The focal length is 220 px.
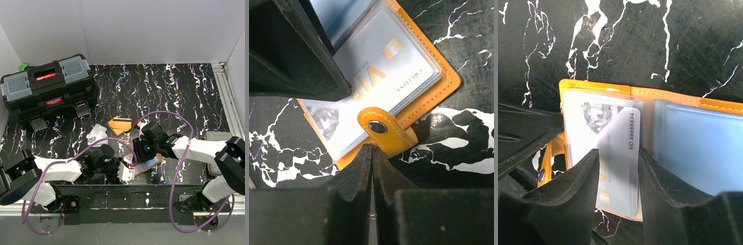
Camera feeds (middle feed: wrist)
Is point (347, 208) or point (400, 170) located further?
point (400, 170)

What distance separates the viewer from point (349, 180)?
3.37 inches

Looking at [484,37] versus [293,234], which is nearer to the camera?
[293,234]

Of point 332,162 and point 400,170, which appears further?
point 332,162

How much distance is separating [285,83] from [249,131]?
13.1 cm

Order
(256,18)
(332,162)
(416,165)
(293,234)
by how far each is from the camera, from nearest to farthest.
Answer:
(293,234) → (256,18) → (416,165) → (332,162)

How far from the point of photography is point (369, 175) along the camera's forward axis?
101 millimetres

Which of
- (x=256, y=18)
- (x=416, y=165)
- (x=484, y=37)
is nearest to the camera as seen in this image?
(x=256, y=18)

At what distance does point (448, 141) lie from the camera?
0.13 meters

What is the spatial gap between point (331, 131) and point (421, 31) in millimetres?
86

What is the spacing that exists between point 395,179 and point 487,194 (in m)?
0.06

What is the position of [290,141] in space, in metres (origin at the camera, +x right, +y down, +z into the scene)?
(-0.070, 0.016, 0.191)

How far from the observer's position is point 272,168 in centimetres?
20.6

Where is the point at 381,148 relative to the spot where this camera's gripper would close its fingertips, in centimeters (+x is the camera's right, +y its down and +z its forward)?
(0.6, -0.4, -2.0)

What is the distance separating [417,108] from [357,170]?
0.06 metres

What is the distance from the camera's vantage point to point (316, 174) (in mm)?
181

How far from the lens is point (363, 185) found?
3.24 inches

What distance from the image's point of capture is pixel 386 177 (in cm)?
8.9

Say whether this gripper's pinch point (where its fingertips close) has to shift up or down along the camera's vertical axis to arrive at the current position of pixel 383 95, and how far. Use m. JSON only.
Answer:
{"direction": "up", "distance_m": 0.035}

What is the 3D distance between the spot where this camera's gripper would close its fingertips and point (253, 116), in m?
0.13

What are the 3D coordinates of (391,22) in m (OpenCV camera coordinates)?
(0.012, -0.058, 0.128)

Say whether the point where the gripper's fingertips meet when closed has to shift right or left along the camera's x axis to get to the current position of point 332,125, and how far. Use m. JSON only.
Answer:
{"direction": "left", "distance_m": 0.027}

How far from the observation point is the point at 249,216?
31 mm

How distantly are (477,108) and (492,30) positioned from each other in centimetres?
4.2

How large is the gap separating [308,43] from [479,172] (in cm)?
11.2

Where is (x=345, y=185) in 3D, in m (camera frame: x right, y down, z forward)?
(-0.009, 0.023, 0.080)

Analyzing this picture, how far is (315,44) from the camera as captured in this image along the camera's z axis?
0.319ft
